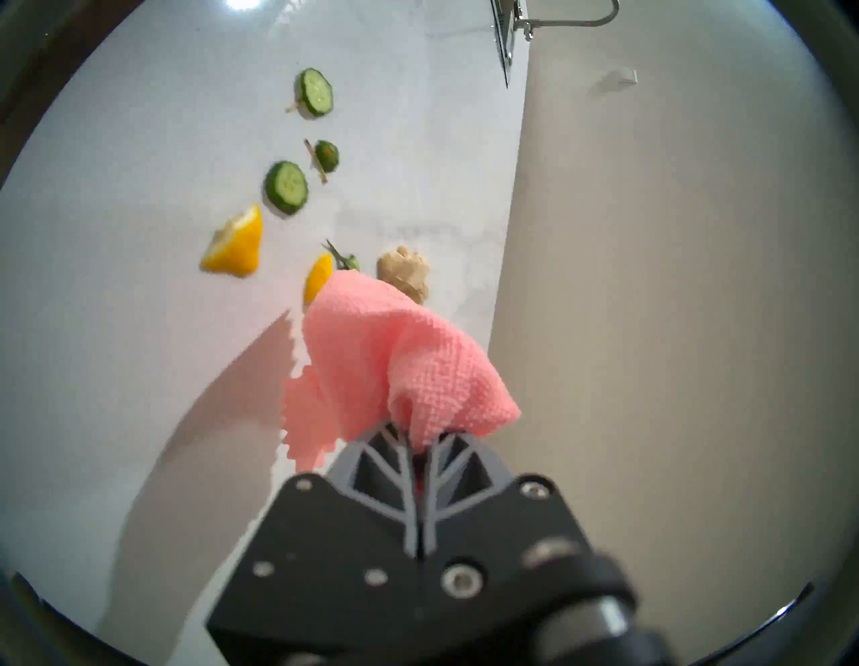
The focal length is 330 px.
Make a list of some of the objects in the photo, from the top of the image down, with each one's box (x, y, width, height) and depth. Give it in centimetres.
small white block: [616, 67, 22, 17]; 106.8 cm
cucumber slice: [300, 68, 34, 48]; 18.1 cm
cucumber slice: [315, 140, 24, 33]; 19.8 cm
cucumber slice: [265, 161, 43, 53]; 17.0 cm
yellow lemon wedge: [201, 204, 62, 73]; 14.6 cm
beige crumpled food scrap: [377, 246, 53, 58]; 29.1 cm
yellow lemon wedge: [304, 252, 30, 55]; 21.1 cm

